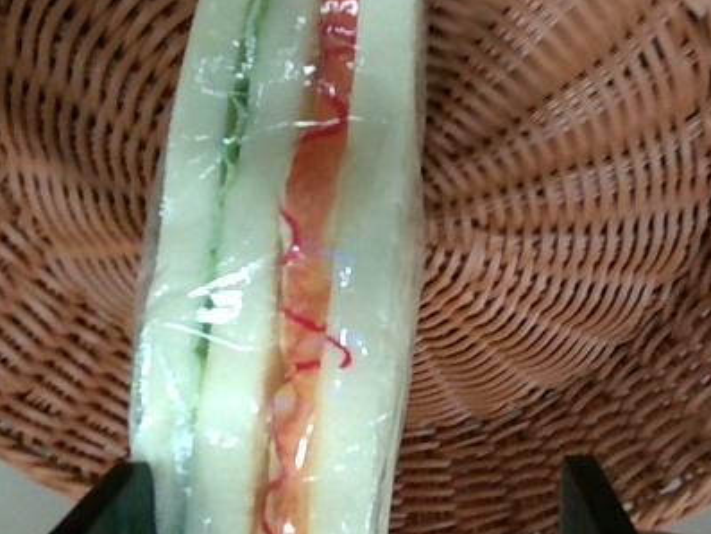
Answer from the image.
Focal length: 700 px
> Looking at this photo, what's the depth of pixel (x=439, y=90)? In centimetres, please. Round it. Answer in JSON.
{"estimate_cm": 18}
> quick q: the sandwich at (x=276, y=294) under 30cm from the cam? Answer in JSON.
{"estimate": true}
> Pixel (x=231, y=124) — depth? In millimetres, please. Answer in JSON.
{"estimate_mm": 145}
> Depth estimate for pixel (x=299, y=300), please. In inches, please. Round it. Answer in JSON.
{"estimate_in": 5}
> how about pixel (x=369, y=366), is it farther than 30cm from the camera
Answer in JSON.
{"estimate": false}
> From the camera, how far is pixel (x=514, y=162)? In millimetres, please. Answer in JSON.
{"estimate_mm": 187}
